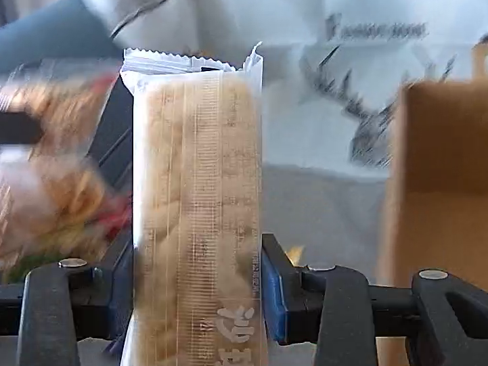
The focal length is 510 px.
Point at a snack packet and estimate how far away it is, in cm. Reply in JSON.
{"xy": [197, 316], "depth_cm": 12.0}
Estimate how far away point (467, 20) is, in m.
0.545
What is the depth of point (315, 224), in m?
0.432
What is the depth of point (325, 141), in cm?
55.2
